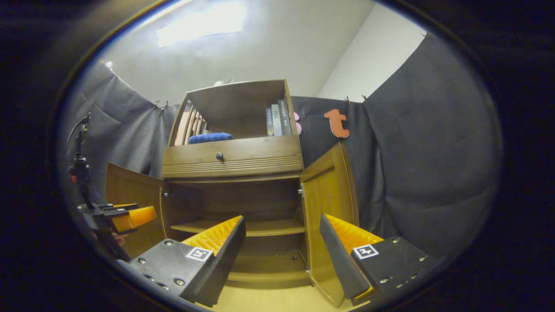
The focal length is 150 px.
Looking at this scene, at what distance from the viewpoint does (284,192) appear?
842mm

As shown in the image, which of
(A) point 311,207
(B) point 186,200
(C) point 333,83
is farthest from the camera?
(C) point 333,83

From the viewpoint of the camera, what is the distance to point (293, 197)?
82.4 cm

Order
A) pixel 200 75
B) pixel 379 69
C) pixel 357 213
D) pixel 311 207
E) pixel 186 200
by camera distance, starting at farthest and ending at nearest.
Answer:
1. pixel 200 75
2. pixel 379 69
3. pixel 186 200
4. pixel 311 207
5. pixel 357 213

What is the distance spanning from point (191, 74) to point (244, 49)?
0.89 meters

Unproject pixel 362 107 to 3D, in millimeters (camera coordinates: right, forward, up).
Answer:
(834, 1165, 541)

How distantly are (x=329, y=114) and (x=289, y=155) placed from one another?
78.7cm

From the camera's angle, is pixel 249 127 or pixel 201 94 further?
pixel 249 127

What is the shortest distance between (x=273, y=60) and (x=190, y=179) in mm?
2155

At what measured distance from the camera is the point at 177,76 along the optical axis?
1.47 meters

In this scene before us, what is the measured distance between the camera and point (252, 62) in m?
1.71

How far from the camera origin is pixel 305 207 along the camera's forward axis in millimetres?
419

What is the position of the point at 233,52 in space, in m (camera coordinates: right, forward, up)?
(-0.626, 1.448, 1.632)

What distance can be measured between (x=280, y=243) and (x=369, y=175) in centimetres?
81.2

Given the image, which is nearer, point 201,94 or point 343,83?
point 201,94

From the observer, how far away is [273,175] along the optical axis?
0.47 metres

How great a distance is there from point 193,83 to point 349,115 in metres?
2.27

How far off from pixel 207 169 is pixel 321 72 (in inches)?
98.45

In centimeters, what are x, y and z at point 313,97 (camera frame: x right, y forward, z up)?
(30.6, 113.2, 57.2)

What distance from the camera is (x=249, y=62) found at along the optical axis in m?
1.70

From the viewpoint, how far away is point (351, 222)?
0.573ft

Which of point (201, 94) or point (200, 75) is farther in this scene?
point (200, 75)

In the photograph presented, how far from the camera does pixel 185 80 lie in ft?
5.33
